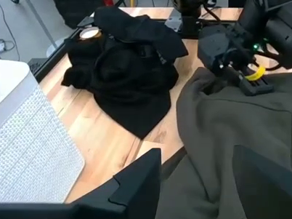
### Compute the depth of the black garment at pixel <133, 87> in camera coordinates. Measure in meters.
Approx. 0.514m

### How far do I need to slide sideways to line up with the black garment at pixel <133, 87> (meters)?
Left by 0.107m

